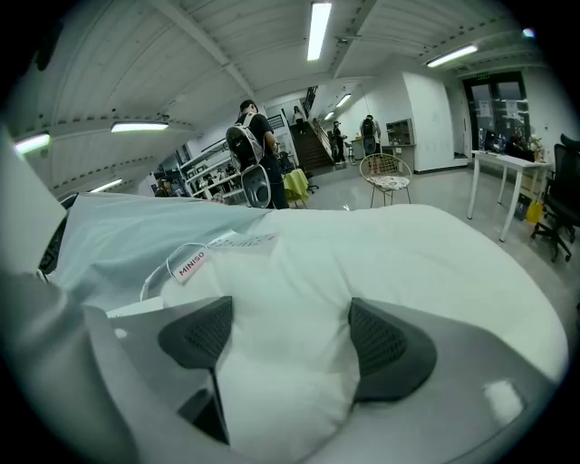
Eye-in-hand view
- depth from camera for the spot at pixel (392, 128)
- approx. 2.48 m
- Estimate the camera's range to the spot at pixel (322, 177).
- approx. 3.56 m
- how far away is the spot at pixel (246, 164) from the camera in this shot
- approx. 1.23 m
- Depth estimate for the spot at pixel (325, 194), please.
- approx. 2.84 m
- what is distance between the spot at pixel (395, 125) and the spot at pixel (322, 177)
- approx. 2.39 m
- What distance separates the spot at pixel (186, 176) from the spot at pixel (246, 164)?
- approx. 3.26 m
